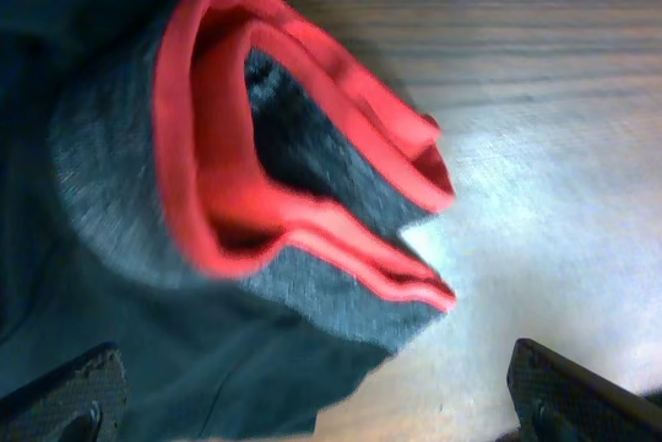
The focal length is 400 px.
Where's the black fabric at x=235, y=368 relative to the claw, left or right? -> Should be left.
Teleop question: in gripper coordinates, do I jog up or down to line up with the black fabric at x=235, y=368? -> It's down.
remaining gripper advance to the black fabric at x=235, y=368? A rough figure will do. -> It's 8 cm.
